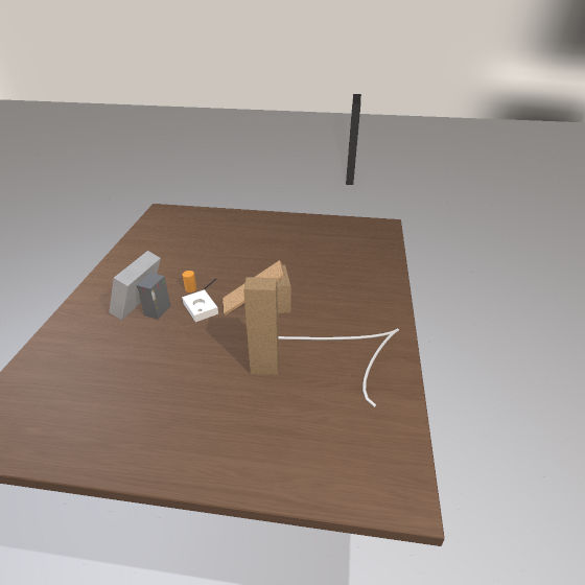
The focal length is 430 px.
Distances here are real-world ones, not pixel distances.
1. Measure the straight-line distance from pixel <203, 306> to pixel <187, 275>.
11.2 centimeters.
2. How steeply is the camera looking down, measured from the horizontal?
37 degrees.
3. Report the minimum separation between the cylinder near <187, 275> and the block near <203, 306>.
3.4 centimeters.
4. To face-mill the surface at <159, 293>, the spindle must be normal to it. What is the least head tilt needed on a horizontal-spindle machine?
0 degrees.
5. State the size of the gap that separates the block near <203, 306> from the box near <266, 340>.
19.0 centimeters.
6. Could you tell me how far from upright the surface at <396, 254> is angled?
90 degrees.
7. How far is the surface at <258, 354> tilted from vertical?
0 degrees.
